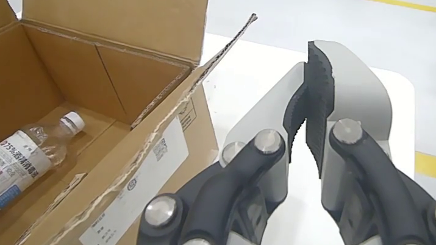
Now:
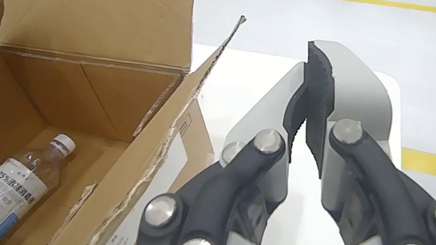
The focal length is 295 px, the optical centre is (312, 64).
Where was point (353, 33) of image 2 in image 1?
[363, 31]
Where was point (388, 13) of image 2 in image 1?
[399, 12]
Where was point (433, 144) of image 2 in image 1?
out of view
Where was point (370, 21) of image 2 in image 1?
[380, 19]
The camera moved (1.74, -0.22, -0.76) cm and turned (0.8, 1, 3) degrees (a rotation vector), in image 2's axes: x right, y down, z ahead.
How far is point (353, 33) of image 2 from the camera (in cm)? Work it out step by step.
In image 1: (363, 31)
Lens distortion: small
Without the rotation = (363, 31) rotated by (-0.8, -1, -3) degrees = (356, 33)
Disparity in x = 356 - 353 = 3 px, too small to triangulate
Estimated depth ≈ 187.1 cm
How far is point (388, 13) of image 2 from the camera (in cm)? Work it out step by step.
In image 1: (399, 12)
Lens distortion: small
Without the rotation = (399, 12) rotated by (-0.8, -1, -3) degrees = (391, 12)
Disparity in x = 391 - 388 = 3 px, too small to triangulate
Estimated depth ≈ 210.4 cm
